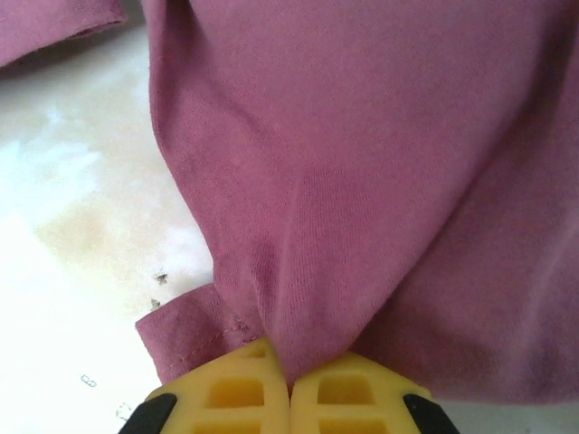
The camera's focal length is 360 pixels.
The stitched hem located at (182, 330) sits 10 cm from the camera.
Between point (40, 155) and point (373, 227), the nearer to the camera turns out to be point (373, 227).
Relative to the camera, point (280, 202) sits at a depth of 10 cm.
When point (342, 242) and point (15, 29) are compared by camera distance, the farther is point (15, 29).
The z-distance from the camera to point (99, 292) is 11 cm.
The camera is separated from point (101, 46) by 12 cm.
